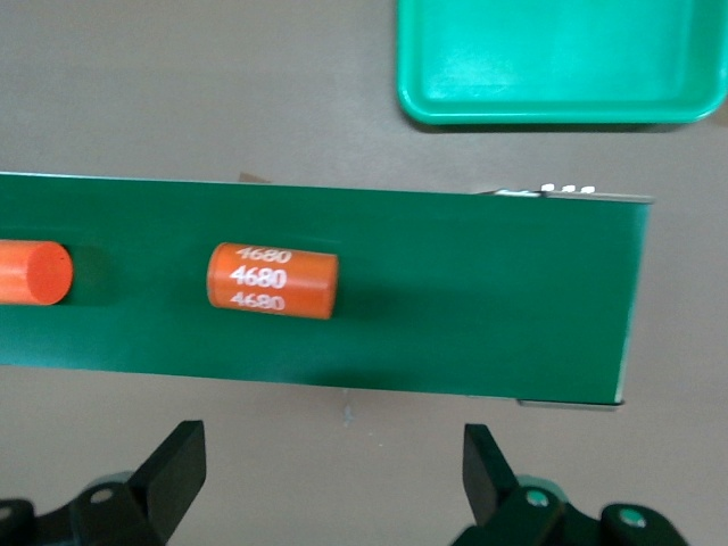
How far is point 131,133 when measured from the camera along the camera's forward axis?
0.383 meters

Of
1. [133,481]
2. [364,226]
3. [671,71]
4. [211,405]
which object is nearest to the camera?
[133,481]

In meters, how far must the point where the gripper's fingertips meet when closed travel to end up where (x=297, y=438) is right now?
0.280

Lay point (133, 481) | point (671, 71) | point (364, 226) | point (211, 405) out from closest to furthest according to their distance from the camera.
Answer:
point (133, 481) → point (364, 226) → point (671, 71) → point (211, 405)

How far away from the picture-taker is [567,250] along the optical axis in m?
0.312

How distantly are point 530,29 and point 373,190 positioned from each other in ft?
0.636

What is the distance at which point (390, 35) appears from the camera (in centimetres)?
35.9

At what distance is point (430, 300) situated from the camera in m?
0.321

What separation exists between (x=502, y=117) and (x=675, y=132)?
0.149 m

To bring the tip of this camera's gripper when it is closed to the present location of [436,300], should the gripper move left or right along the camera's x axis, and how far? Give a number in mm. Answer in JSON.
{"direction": "right", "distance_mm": 61}

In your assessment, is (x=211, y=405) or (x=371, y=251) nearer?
(x=371, y=251)

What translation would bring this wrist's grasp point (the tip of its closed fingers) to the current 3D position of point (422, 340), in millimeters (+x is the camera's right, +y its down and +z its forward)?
(52, -11, 162)

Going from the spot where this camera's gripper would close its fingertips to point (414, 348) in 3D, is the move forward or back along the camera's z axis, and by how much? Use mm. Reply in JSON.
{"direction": "forward", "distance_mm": 163}

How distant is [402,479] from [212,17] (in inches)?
17.58

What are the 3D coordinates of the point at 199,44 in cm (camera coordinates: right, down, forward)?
(-14.1, -19.4, 36.9)

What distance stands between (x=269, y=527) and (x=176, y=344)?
22.9 cm

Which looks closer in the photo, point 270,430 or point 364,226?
point 364,226

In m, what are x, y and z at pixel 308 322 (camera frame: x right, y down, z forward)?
(-0.043, 0.035, 0.327)

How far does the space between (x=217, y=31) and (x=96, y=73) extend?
11.4 cm

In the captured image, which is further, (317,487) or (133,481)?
(317,487)

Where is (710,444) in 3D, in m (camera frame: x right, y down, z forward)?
(0.314, 0.155, 0.399)

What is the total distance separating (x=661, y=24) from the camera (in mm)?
348

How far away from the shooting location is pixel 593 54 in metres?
0.353

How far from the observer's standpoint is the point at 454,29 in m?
0.356

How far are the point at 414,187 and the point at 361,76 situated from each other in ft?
0.334

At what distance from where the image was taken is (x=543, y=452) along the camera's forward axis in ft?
1.341

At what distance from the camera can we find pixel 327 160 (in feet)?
1.241
